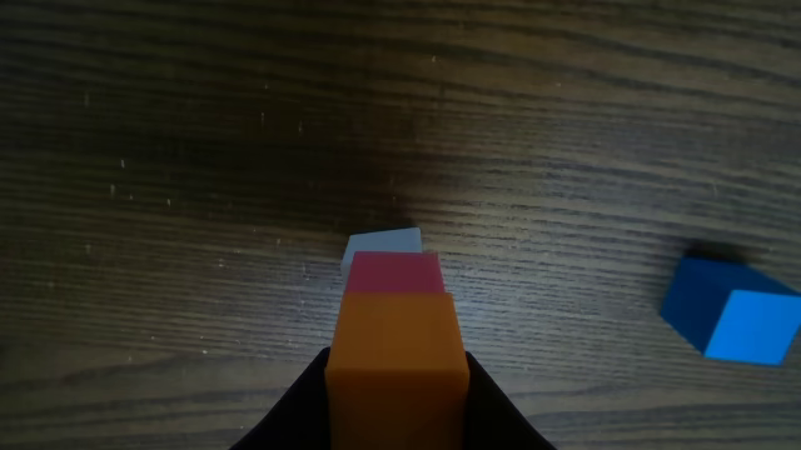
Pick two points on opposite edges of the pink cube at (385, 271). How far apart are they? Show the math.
Physical size ≈ 2.5 cm
Endpoints: (349, 271), (441, 272)
Size in the image = √((441 − 349)² + (272 − 271)²) = 92 px
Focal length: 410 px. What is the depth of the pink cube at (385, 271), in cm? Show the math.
Depth = focal length × physical size / size in the image = 410 × 2.5 / 92 = 11.1 cm
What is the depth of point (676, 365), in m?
0.167
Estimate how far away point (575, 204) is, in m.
0.146
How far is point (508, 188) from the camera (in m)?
0.145
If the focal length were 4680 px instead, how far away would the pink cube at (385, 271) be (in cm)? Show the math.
Depth = focal length × physical size / size in the image = 4680 × 2.5 / 92 = 127.2 cm
